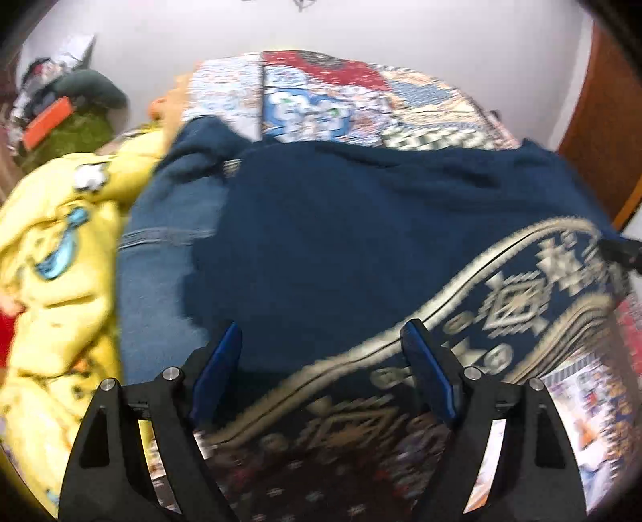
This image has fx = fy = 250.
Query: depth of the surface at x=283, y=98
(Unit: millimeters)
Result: 272 mm
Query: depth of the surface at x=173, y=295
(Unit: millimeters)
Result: 141 mm
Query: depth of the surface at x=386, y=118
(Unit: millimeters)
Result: 323 mm
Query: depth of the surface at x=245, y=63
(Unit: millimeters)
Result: 283 mm
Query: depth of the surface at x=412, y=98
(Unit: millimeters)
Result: 350 mm
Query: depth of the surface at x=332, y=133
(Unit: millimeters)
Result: 314 mm
